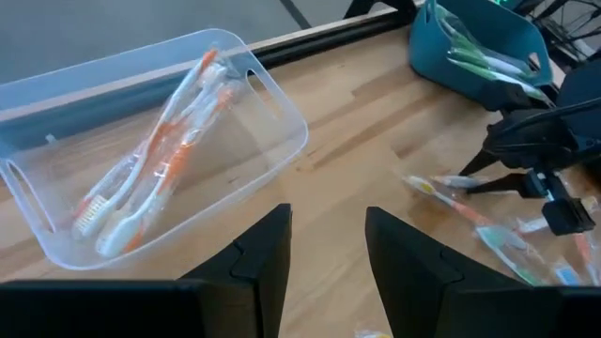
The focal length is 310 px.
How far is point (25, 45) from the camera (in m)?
1.170
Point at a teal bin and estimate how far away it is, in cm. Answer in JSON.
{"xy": [500, 28], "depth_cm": 49.9}
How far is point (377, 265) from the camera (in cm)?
9.2
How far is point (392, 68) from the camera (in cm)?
45.6
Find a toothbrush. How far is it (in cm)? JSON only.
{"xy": [119, 238], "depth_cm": 21.5}
